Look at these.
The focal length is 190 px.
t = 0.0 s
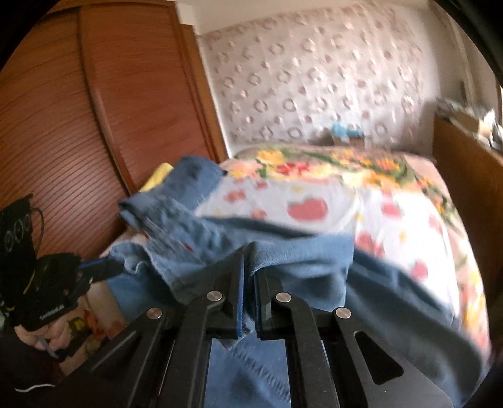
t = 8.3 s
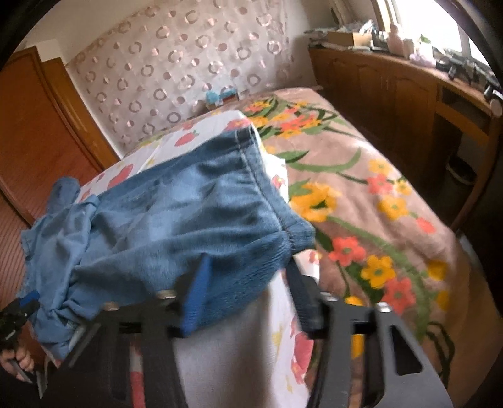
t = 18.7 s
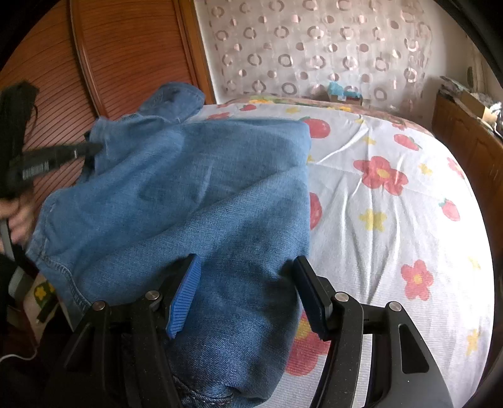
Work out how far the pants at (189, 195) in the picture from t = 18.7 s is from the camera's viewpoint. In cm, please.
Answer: Roughly 14.7cm from the viewpoint.
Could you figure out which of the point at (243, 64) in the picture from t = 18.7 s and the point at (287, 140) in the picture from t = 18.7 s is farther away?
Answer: My answer is the point at (243, 64) in the picture from t = 18.7 s.
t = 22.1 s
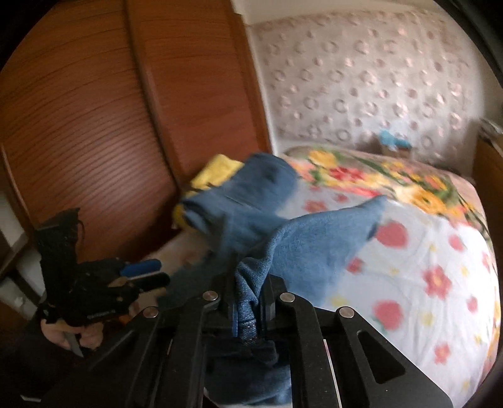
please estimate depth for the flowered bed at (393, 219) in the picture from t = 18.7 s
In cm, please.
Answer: It's about 13.1cm away.
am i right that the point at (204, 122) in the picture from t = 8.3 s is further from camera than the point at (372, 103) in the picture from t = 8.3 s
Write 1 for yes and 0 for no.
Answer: 0
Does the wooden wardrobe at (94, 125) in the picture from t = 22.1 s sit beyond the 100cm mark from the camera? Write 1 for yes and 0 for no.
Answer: 0
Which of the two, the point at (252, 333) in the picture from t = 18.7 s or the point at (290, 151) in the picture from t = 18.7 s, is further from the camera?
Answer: The point at (290, 151) in the picture from t = 18.7 s, by depth.
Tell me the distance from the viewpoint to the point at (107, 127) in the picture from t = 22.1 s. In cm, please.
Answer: 57.6cm from the camera.
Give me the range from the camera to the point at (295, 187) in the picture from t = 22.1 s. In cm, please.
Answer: Roughly 46.1cm.
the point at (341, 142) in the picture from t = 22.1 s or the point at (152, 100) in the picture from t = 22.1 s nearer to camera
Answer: It looks like the point at (152, 100) in the picture from t = 22.1 s is nearer.
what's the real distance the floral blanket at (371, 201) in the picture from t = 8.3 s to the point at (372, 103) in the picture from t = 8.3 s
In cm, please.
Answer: 104.9cm or so.
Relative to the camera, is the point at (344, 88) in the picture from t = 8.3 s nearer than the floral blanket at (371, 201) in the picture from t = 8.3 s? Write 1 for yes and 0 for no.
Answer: 0
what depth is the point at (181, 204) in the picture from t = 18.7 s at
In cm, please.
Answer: It's 14.4cm away.
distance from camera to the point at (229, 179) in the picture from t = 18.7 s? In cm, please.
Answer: The depth is 14.9cm.
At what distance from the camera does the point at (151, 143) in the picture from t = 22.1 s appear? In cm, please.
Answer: Somewhere near 75.6cm.
